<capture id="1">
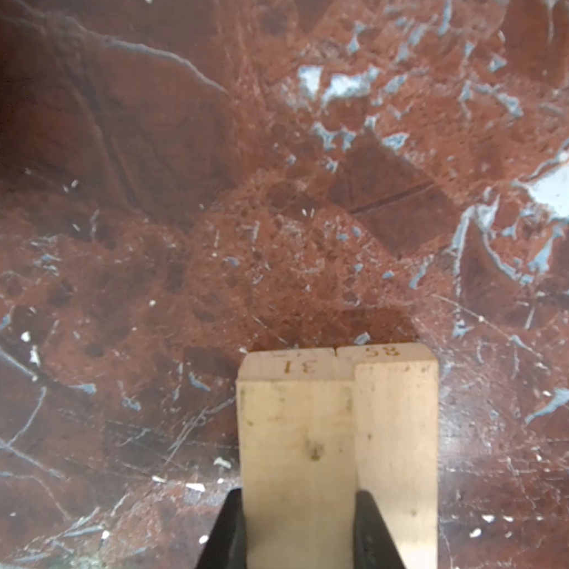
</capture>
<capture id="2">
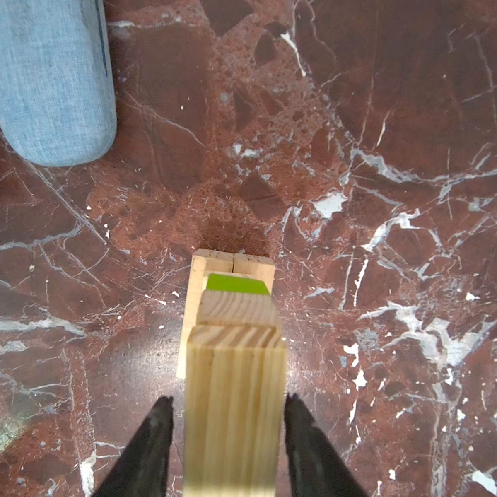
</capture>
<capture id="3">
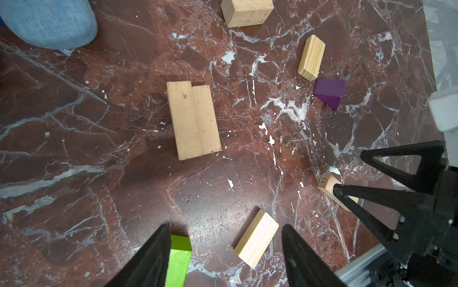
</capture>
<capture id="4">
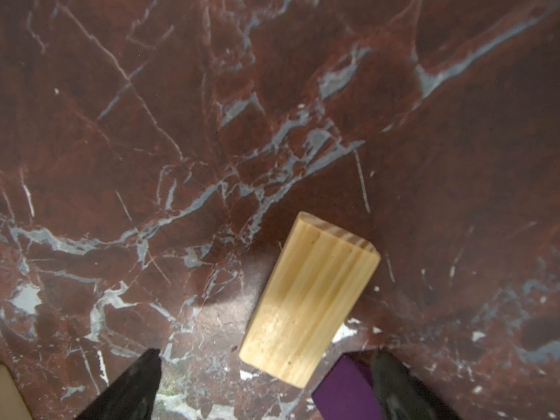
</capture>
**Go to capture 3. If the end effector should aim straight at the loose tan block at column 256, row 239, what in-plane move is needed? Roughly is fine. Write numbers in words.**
Right four centimetres / down eleven centimetres.

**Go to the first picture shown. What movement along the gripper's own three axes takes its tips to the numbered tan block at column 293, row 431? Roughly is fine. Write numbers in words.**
Left zero centimetres / up three centimetres / back zero centimetres.

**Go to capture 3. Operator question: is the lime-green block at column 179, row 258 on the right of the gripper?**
No.

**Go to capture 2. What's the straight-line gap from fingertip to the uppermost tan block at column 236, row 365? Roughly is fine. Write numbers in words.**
Three centimetres.

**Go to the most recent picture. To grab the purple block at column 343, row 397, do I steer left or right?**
Right.

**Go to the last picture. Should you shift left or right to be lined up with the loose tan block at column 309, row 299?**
Right.

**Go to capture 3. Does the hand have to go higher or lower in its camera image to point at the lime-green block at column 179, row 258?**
Down.

